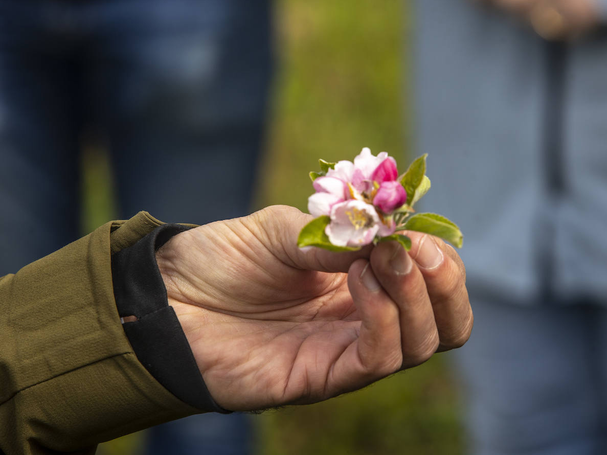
depth from camera for the apple blossom cluster at <369, 205>
Tell me briefly.
The apple blossom cluster at <369, 205> is at a depth of 426 mm.
depth from camera for the jacket cuff at <157, 319>
Tell me briefly.
The jacket cuff at <157, 319> is at a depth of 475 mm.
depth from camera for the green leaf at <319, 236>
Tell me briefly.
The green leaf at <319, 236> is at a depth of 423 mm.
depth from camera for point <586, 221>
Tell me briefly.
Point <586, 221> is at a depth of 659 mm.
depth from camera for point <584, 88>
Tell me briefly.
Point <584, 88> is at a depth of 640 mm.
depth from camera for point <219, 359>
Tell me briefly.
Point <219, 359> is at a depth of 491 mm.
In this picture, how far from the camera is point <126, 340>? Tell me briefly.
Looking through the camera, point <126, 340> is about 467 mm away.
